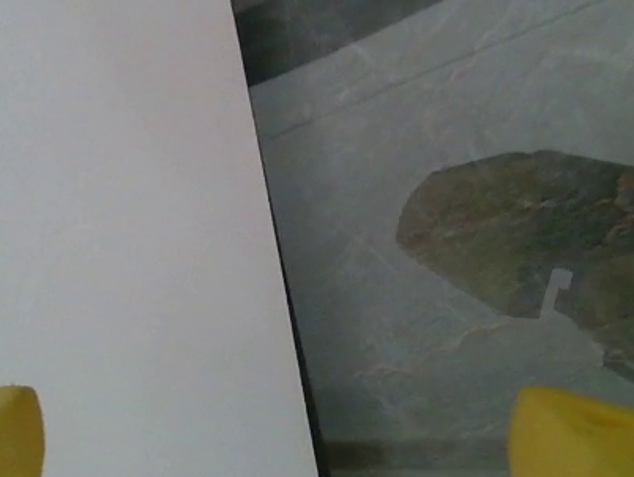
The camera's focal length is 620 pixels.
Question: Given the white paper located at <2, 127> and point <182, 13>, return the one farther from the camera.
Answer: From the camera's viewpoint, the farther of the white paper located at <2, 127> and point <182, 13> is the white paper located at <2, 127>.

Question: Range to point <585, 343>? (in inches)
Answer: Point <585, 343> is at a depth of 5.2 in.

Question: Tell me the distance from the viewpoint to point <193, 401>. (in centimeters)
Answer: Measured from the camera, point <193, 401> is 18.8 cm away.

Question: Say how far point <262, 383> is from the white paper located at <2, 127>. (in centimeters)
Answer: The white paper located at <2, 127> lies at a distance from point <262, 383> of about 11.8 cm.

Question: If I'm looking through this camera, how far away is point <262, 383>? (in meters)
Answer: Point <262, 383> appears at a camera distance of 0.178 m.

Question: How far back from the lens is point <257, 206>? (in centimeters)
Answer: The distance between the lens and point <257, 206> is 16.6 cm.

